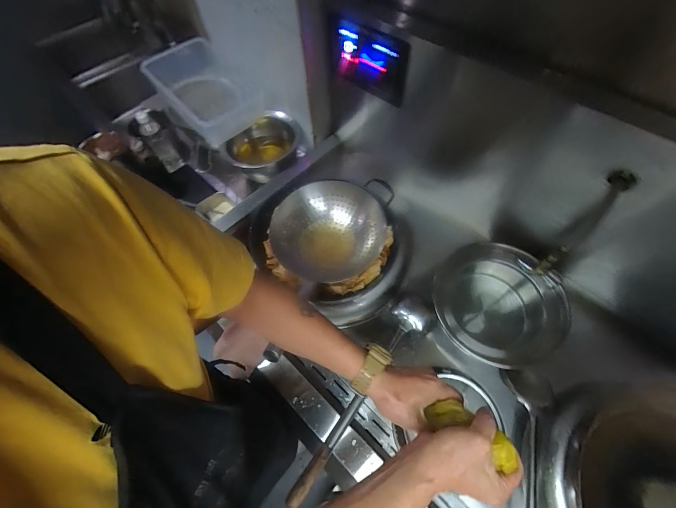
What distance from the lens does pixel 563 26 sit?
1201 millimetres

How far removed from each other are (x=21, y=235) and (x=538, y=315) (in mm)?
847

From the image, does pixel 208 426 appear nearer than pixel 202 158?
Yes

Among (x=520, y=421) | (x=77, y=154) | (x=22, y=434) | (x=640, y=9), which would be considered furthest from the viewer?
(x=640, y=9)

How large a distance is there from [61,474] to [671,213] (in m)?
0.997

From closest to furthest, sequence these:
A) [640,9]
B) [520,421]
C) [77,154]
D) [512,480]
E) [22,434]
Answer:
[22,434], [77,154], [512,480], [520,421], [640,9]

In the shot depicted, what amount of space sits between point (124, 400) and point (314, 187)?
0.689 meters

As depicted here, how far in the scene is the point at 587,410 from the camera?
623 mm

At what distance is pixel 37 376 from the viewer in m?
0.175

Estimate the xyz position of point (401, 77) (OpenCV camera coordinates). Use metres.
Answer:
(0.158, -0.440, 0.744)

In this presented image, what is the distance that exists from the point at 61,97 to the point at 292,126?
1.120m

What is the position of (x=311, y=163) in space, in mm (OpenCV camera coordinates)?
(-94, -317, 1037)

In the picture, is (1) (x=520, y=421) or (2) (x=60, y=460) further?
(1) (x=520, y=421)

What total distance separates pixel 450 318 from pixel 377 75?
685 millimetres

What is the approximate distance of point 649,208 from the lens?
63.3 cm

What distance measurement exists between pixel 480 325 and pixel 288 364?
1.757 ft

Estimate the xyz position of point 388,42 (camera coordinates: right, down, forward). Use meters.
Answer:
(0.113, -0.469, 0.660)

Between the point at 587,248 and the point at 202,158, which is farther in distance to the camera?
the point at 202,158

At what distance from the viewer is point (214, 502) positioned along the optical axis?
1.125 ft

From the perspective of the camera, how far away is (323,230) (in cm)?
85.3

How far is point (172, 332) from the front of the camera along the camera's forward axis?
10.62 inches

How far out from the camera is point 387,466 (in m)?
0.359

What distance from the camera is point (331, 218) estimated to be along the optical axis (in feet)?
2.841
